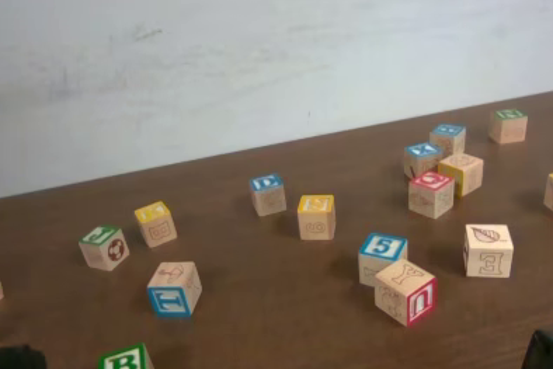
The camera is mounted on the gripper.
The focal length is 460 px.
### To centre the blue-sided cube at (383,249) in the photo, should the camera be panned right or left?
[A] left [B] right
B

### If the blue-sided cube at (383,249) were pushed a little toward the left edge of the frame, would it get farther from the centre?
[A] no [B] yes
A

